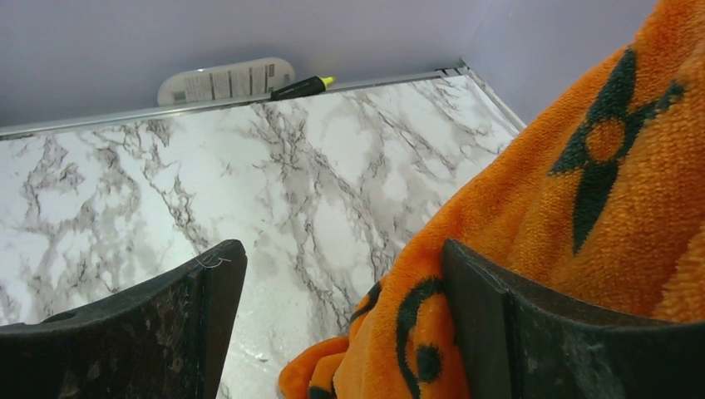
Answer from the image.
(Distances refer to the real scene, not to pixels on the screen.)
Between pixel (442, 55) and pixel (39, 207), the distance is 58 centimeters.
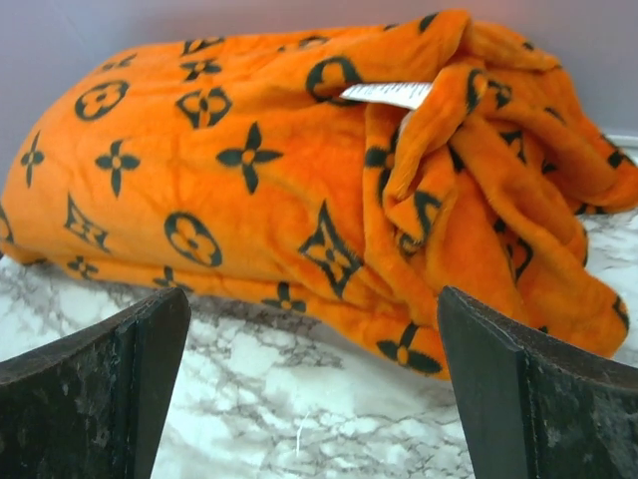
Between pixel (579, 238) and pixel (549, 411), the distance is 33 centimeters.
